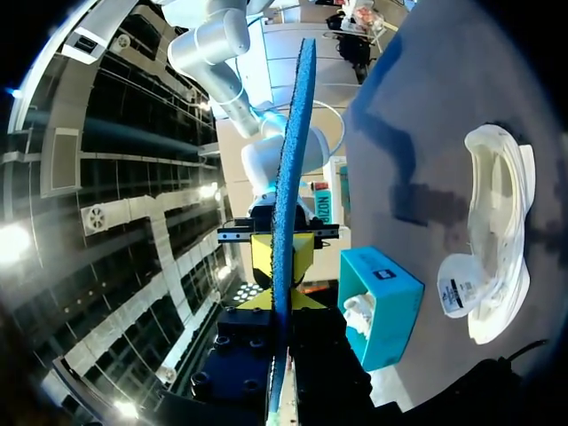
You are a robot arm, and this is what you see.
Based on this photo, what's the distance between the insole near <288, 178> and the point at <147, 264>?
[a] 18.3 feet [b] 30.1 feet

[a] 18.3 feet

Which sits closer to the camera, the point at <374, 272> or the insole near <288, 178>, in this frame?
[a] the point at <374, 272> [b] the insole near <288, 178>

[b] the insole near <288, 178>

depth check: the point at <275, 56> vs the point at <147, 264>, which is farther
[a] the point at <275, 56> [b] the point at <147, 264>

[b] the point at <147, 264>

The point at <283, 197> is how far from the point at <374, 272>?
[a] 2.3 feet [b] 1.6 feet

[b] 1.6 feet

